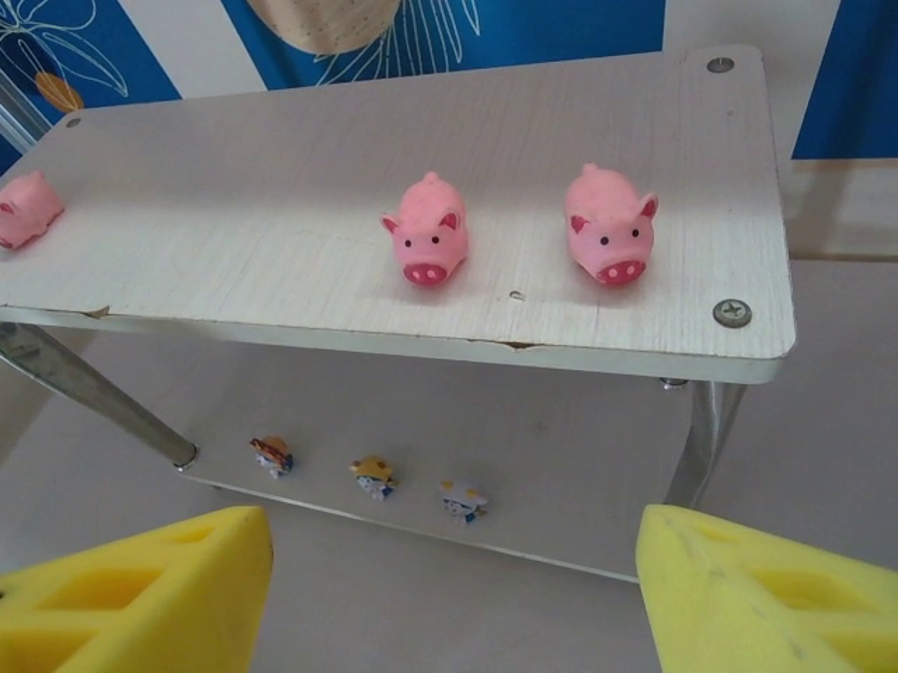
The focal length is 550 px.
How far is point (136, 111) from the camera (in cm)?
41.5
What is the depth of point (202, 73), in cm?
62.3
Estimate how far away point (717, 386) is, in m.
0.212
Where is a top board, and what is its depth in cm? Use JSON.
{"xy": [219, 218], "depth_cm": 30.4}
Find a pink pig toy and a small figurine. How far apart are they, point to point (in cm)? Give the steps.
Pink pig toy: pixel (428, 230), depth ~ 21.9 cm
Small figurine: pixel (372, 470), depth ~ 46.4 cm
Offset in the image plane ~ 16.4 cm
Depth offset = 46.4 - 21.9 = 24.5 cm
Straight-line distance = sqrt(offset in the image plane**2 + depth offset**2) = sqrt(16.4**2 + 24.5**2) = 29.5 cm
